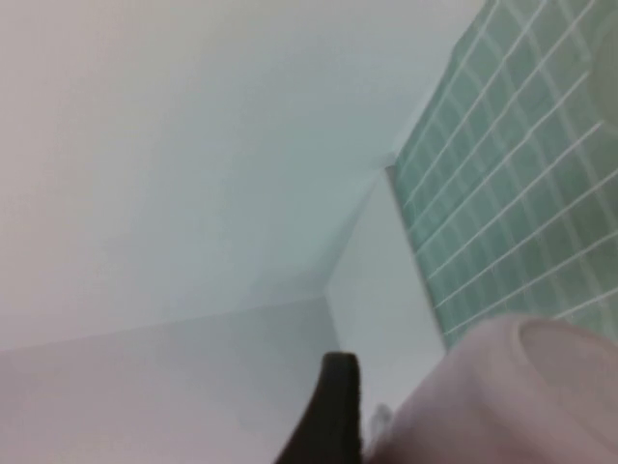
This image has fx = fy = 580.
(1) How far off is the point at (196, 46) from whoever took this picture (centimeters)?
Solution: 54.7 cm
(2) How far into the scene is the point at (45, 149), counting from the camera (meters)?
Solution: 0.631 m
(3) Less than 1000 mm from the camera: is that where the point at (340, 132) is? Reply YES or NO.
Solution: YES
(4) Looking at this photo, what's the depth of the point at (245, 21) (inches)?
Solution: 20.8 in
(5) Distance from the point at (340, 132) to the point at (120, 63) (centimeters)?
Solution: 29.8 cm
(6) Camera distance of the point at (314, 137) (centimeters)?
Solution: 74.1 cm
